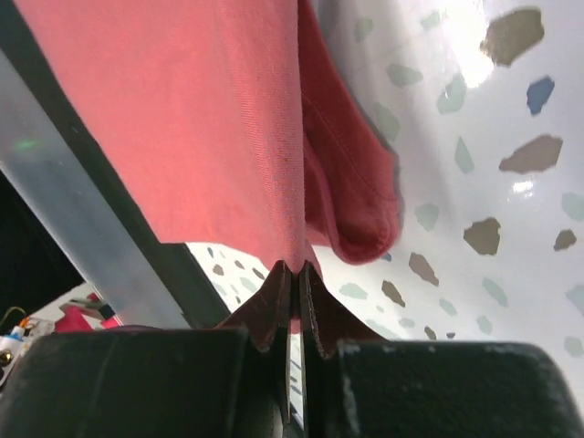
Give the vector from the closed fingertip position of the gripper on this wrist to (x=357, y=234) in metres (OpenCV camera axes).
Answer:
(0.032, -0.013, 0.038)

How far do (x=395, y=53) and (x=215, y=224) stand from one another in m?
0.17

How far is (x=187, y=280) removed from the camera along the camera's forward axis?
15.61 inches

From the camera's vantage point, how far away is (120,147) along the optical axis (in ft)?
0.86

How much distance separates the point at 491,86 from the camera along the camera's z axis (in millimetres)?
121

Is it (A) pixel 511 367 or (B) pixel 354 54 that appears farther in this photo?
(B) pixel 354 54

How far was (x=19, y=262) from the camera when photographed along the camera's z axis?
2.711ft

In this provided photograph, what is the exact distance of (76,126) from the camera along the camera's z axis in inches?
13.91

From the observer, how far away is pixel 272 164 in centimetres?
12.1

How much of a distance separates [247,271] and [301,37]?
20.1 centimetres

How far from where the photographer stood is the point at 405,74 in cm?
13.7

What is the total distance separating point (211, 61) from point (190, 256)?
22.9 centimetres

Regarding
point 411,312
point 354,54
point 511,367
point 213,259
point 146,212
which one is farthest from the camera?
point 213,259

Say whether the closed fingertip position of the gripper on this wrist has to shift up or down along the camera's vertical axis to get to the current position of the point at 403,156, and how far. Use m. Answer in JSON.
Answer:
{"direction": "up", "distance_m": 0.048}

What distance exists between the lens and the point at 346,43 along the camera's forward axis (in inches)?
5.69

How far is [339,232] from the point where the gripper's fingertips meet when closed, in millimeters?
50

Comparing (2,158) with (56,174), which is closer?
(56,174)

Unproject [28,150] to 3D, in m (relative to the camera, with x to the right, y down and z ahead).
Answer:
(-0.388, -0.107, 0.508)

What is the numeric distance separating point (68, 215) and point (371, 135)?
1.877ft

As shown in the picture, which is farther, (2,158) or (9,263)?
(9,263)

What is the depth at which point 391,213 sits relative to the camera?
17.2 cm

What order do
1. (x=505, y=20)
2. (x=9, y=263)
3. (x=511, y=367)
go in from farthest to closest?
1. (x=9, y=263)
2. (x=505, y=20)
3. (x=511, y=367)

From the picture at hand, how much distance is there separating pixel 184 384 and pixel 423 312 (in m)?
0.19

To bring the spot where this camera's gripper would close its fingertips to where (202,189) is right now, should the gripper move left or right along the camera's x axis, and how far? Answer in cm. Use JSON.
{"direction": "left", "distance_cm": 6.3}

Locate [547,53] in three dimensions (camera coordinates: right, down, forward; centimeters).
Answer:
(7.5, -5.2, 10.7)

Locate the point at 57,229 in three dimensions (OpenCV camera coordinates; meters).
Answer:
(-0.458, 0.009, 0.675)

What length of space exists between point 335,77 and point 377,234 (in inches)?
3.03
